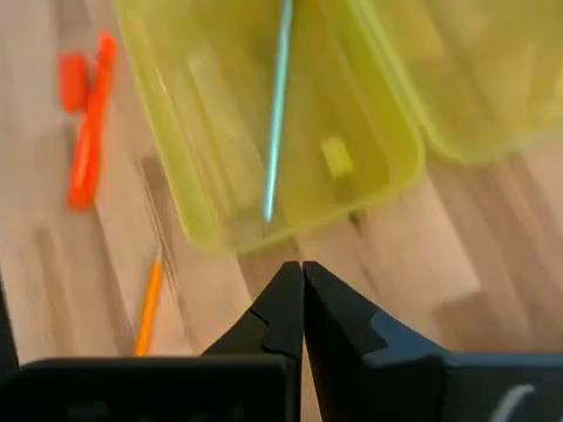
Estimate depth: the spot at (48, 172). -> Roughly 0.287 m.
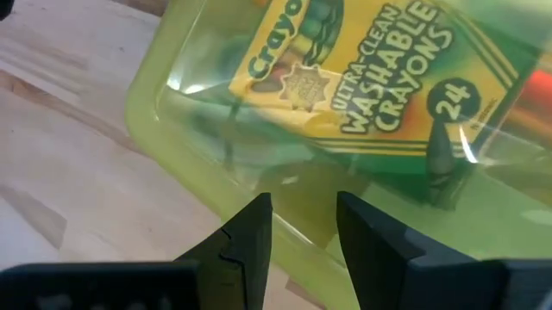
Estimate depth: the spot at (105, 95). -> Roughly 0.210 m.
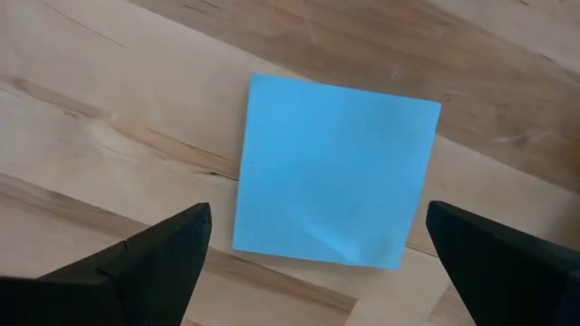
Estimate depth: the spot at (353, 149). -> Roughly 0.126 m.
